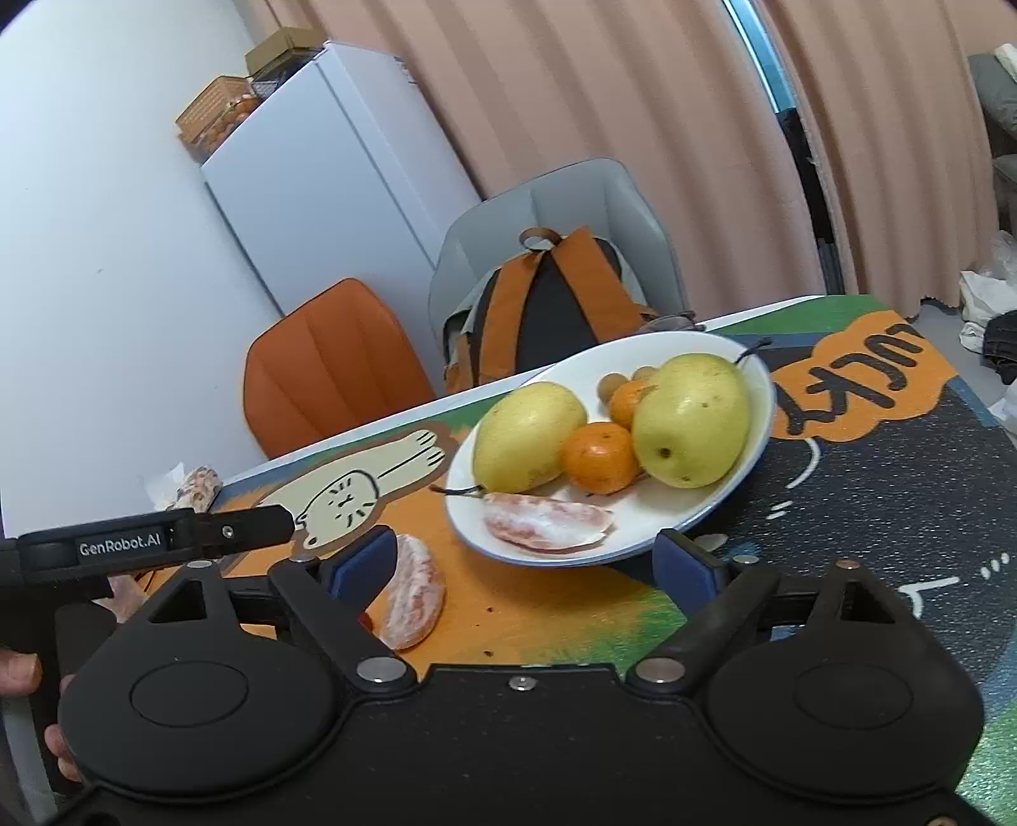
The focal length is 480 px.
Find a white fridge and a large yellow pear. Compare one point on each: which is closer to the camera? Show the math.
White fridge: at (341, 179), depth ≈ 96.6 cm
Large yellow pear: at (520, 437), depth ≈ 27.6 cm
Comparison: 27.6 < 96.6
Closer to the camera: large yellow pear
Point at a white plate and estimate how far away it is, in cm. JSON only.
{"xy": [648, 506], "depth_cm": 25.3}
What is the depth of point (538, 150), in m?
1.264
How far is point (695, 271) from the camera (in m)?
1.370
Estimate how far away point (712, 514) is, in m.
0.233
